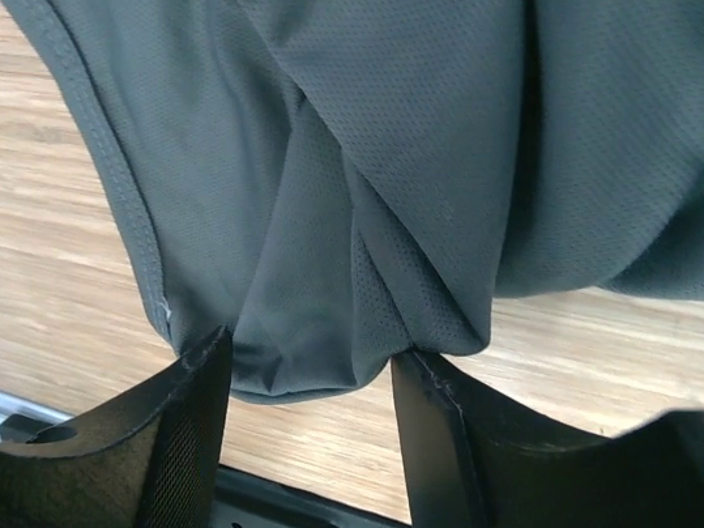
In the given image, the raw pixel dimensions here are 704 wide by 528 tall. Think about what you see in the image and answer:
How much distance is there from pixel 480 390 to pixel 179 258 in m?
0.123

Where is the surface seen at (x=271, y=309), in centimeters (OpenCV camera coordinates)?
(-2.5, 1.4, 15.9)

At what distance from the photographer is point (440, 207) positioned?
0.411 feet

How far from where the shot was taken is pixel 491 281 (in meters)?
0.133

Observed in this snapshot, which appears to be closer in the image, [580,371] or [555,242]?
[555,242]

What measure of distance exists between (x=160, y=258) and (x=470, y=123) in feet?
0.396

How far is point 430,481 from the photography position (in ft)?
0.335

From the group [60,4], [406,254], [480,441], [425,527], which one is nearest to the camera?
[480,441]

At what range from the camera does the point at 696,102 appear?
112mm

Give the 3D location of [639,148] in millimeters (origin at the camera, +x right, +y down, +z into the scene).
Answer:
(63, -25, 116)

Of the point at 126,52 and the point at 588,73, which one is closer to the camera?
the point at 588,73

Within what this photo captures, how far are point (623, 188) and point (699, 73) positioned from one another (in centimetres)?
2.6

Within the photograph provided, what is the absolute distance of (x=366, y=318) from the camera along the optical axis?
5.33 inches

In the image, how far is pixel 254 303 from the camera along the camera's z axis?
0.160 meters

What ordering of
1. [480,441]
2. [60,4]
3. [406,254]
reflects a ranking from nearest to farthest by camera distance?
[480,441]
[406,254]
[60,4]

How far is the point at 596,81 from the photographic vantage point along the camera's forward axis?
0.114m

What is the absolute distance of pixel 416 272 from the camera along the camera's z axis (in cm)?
12.7

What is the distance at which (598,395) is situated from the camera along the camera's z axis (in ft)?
0.530

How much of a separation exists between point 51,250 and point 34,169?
0.116 feet

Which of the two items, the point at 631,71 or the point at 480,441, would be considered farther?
the point at 631,71

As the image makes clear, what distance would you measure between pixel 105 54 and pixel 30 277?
115 mm

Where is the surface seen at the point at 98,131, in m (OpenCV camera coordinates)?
(-0.084, -0.044, 0.167)

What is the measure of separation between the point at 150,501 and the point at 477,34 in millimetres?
108
